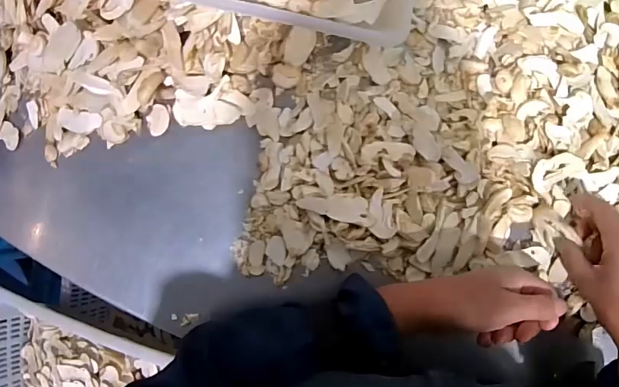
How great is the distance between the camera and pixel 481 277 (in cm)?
33.6

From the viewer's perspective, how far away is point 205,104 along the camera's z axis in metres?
0.423

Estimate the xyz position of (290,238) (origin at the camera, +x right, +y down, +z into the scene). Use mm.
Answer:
(-17, 40, 414)

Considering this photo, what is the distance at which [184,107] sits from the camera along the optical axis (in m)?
0.427

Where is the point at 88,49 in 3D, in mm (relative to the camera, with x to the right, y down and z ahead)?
(-217, -126, 391)

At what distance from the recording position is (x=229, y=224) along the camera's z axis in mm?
427

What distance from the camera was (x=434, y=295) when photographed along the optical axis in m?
0.330

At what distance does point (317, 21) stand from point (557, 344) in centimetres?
40.6

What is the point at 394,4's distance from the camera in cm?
39.3

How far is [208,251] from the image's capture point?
0.427 metres

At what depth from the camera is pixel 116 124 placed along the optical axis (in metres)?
0.424

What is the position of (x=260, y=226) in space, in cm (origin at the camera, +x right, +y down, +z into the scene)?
(-4.5, 3.0, 42.0)

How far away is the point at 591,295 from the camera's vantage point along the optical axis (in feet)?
1.109

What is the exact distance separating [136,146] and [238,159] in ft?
0.352

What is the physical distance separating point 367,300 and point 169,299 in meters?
0.199
